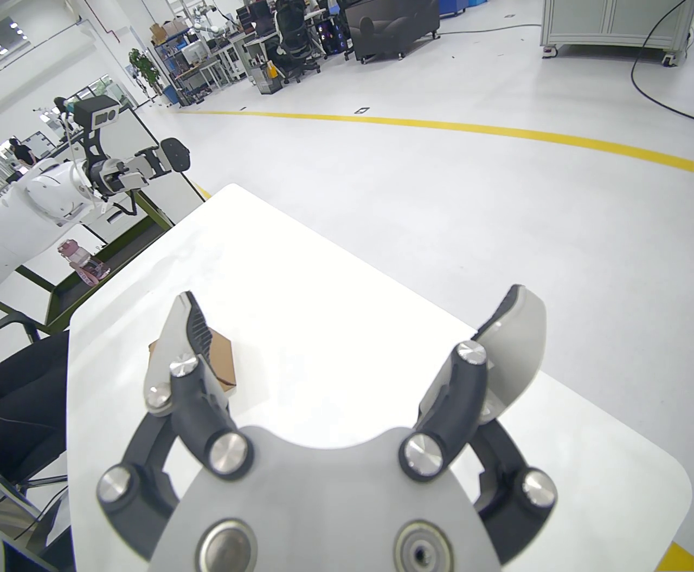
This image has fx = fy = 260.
What's the depth of pixel (x=476, y=98) in this frame?
roughly 1.91 m
How distant is the white table @ (x=282, y=304) from pixel (x=404, y=23)?
roughly 3.52 m
nearer the camera? the white table @ (x=282, y=304) or pixel (x=121, y=319)
the white table @ (x=282, y=304)
Less than 6 m between the lens and pixel (x=404, y=23)?
yep
